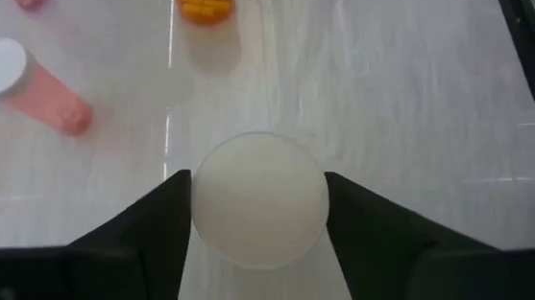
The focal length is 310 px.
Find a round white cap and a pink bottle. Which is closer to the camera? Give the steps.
Round white cap: at (260, 200), depth ≈ 9.7 cm
Pink bottle: at (4, 75), depth ≈ 12.4 cm
Comparison: 9.7 < 12.4
Closer: round white cap
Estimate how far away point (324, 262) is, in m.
0.154
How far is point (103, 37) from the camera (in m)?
0.198
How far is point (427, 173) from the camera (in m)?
0.164
